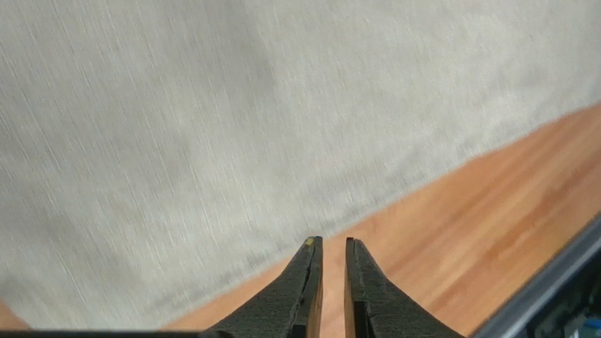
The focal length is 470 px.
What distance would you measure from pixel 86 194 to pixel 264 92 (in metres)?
0.083

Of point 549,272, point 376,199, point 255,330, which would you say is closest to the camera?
point 255,330

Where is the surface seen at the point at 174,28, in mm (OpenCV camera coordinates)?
(-47, -53, 183)

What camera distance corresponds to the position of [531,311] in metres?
0.397

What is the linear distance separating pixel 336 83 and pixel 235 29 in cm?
5.6

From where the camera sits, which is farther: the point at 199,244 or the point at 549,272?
the point at 549,272

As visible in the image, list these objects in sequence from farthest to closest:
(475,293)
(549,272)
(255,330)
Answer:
(549,272) > (475,293) > (255,330)

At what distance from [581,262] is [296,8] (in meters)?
0.371

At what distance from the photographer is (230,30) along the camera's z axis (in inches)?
7.61

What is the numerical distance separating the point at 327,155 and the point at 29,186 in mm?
128

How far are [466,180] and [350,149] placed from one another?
0.333 ft

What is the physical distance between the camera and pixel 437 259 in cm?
31.2

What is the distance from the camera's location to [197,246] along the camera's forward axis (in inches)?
8.56

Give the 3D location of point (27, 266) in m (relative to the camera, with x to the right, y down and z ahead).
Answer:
(-0.104, 0.038, 0.184)

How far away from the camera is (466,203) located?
0.307 metres

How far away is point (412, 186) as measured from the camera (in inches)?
10.82

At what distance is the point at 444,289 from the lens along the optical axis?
32.8 centimetres

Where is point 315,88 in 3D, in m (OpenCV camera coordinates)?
(0.007, -0.037, 0.221)

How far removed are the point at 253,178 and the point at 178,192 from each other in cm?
3.5

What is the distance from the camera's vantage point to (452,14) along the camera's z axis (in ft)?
0.811

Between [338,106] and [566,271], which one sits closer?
[338,106]

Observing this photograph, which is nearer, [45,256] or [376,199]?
[45,256]

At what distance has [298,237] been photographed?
0.804 ft
